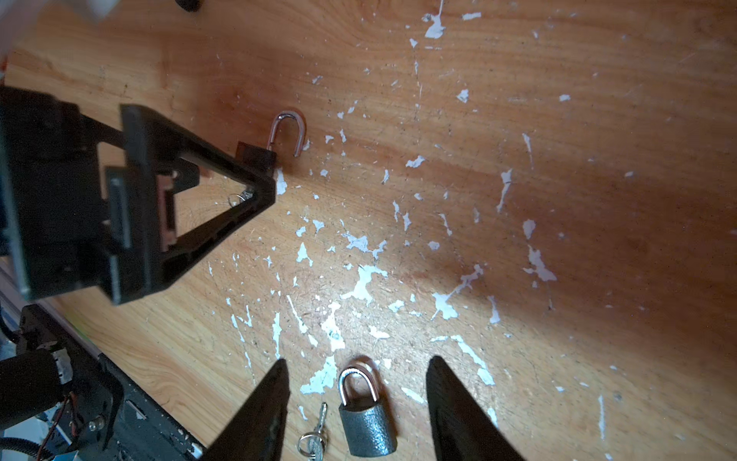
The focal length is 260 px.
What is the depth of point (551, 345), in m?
0.139
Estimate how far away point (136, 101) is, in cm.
25.9
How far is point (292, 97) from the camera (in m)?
0.195
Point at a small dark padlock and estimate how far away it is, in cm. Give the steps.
Location: (364, 412)
Opposite edges: (340, 417), (386, 404)
Apparent span = √((386 - 340)² + (417 - 404)²) = 48 px
Real span ≈ 3.2 cm
Distance from the camera = focal length · real span / apparent span = 260 · 3.2 / 48 = 17.3 cm
